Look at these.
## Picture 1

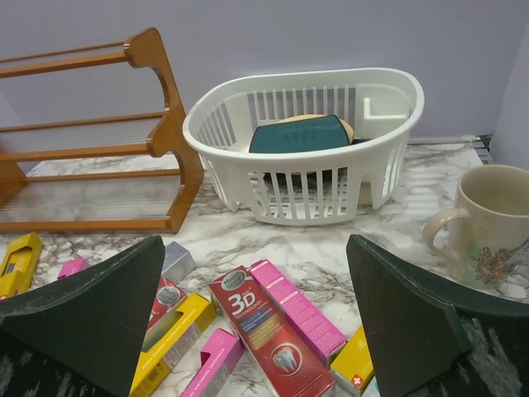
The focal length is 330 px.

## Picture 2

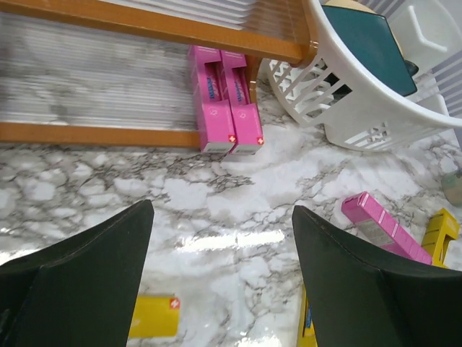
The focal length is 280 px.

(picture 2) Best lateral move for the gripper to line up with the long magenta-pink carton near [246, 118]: right.
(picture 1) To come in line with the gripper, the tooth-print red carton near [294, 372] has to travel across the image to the left.
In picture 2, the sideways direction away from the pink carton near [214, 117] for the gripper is right.
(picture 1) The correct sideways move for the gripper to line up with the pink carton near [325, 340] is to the right.
